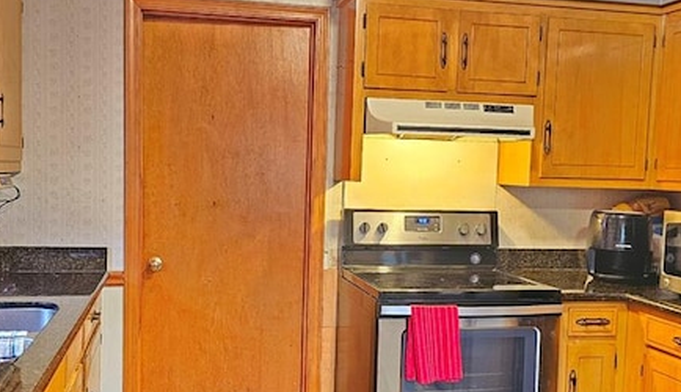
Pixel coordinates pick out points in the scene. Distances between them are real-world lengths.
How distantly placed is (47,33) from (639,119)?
2653 mm

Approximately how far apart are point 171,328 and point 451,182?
4.91ft

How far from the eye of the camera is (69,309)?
6.85 feet

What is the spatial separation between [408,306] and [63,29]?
1.85 metres

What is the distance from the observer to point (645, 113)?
3.20 m

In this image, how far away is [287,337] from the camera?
10.5 ft

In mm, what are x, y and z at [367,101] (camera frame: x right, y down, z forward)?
(112, -397, 2848)

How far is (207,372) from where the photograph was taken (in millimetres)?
3127

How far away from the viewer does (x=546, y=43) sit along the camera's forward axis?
306 cm

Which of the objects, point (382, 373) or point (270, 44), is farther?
point (270, 44)

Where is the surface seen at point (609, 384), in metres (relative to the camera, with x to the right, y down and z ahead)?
(1.12, 0.79, 2.90)

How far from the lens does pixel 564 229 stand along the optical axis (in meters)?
3.46

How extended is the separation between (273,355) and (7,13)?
73.8 inches

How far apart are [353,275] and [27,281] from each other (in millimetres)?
1353

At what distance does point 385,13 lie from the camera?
9.39 feet

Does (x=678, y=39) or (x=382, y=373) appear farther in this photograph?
(x=678, y=39)

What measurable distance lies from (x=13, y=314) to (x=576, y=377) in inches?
86.9

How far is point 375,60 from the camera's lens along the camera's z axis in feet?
9.40

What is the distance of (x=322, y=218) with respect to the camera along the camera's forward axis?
316 cm

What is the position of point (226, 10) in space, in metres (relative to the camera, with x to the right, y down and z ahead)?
(-0.51, -0.82, 2.98)
